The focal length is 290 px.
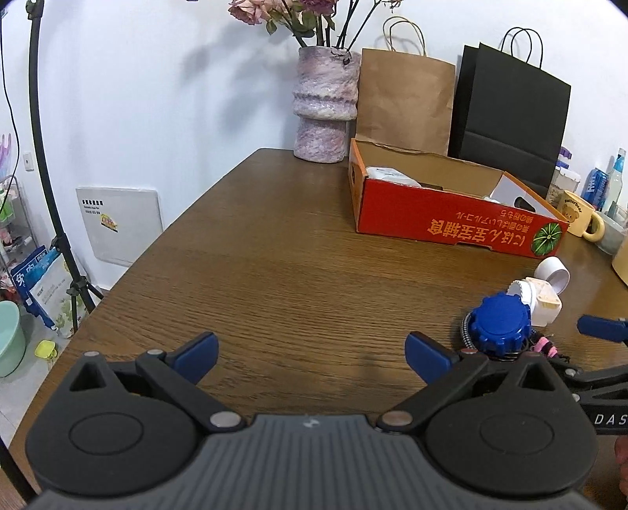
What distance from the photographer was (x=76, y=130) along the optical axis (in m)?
0.691

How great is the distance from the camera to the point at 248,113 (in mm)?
643

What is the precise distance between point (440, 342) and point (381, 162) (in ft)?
1.271

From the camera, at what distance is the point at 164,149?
0.718 meters

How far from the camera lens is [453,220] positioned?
0.323m

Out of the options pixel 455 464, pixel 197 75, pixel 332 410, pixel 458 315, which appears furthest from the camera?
pixel 197 75

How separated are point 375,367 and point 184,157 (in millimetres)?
759

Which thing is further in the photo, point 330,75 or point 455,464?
point 330,75

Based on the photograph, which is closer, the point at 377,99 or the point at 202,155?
the point at 377,99

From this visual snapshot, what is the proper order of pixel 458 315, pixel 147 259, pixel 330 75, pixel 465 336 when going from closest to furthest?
pixel 465 336, pixel 458 315, pixel 147 259, pixel 330 75

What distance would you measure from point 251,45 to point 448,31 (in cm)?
45.8

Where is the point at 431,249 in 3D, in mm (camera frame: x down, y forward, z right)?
(-15, 336, 144)

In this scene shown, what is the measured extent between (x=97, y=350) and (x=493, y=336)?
30.5 centimetres

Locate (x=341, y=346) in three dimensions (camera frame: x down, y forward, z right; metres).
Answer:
(0.062, 0.210, 0.021)

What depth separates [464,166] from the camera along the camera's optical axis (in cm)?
49.7

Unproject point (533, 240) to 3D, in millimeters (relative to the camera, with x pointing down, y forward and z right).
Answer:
(-30, 329, 313)

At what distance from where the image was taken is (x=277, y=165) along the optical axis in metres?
0.546

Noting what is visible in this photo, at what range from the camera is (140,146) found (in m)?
0.717

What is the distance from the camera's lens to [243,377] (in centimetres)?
18.0

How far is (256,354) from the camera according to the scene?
0.645ft

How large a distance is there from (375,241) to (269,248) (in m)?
0.122

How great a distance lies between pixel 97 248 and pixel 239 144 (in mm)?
779

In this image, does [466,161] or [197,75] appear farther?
[197,75]
